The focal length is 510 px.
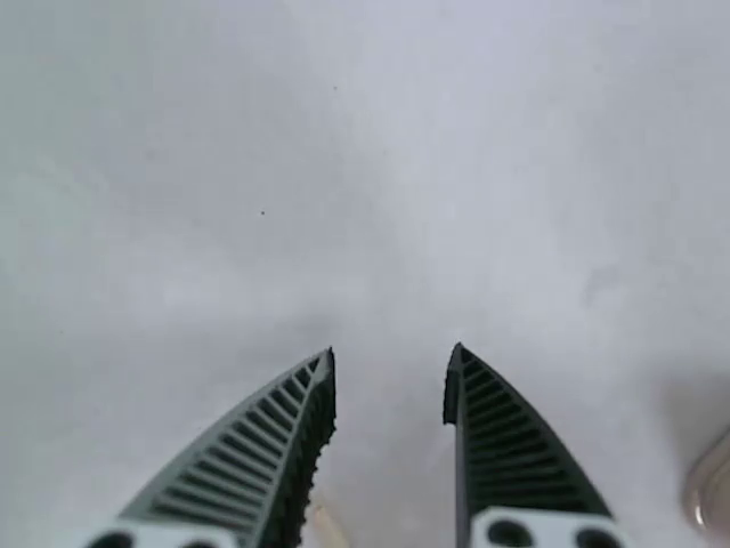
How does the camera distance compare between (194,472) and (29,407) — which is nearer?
(194,472)

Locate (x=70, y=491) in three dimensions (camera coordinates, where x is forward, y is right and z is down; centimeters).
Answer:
(15.8, -8.9, 6.6)

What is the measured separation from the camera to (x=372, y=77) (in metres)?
0.151

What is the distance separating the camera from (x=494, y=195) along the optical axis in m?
0.158

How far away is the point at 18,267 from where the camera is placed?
149 millimetres

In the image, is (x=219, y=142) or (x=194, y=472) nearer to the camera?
(x=194, y=472)

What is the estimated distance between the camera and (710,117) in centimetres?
16.0

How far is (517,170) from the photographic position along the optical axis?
0.157 metres

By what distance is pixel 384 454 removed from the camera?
16.5 cm

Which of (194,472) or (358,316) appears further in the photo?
(358,316)

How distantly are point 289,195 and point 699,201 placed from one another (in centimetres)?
12.9

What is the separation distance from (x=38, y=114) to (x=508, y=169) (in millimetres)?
136

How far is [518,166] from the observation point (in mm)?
157

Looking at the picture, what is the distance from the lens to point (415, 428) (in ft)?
0.540

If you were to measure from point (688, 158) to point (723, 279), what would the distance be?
0.041 meters

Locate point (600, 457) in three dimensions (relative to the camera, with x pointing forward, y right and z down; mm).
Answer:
(171, 79, 60)

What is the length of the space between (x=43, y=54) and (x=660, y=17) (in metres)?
0.180

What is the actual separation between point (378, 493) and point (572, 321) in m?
0.083

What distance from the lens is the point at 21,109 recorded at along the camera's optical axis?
144 millimetres

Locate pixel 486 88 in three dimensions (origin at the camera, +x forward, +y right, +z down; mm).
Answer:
(154, 37, -56)
